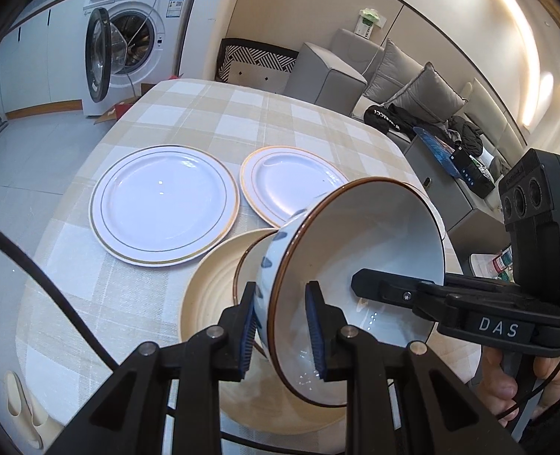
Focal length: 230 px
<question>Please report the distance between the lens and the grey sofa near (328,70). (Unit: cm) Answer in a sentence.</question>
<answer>The distance from the camera to the grey sofa near (328,70) comes out to 73.7 centimeters.</answer>
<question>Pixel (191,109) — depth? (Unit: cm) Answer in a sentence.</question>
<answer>From the viewpoint of this photo, pixel (191,109) is 37.9 centimeters away.</answer>
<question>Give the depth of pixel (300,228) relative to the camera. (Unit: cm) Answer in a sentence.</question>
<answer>The distance from the camera to pixel (300,228) is 9.0 centimeters.</answer>
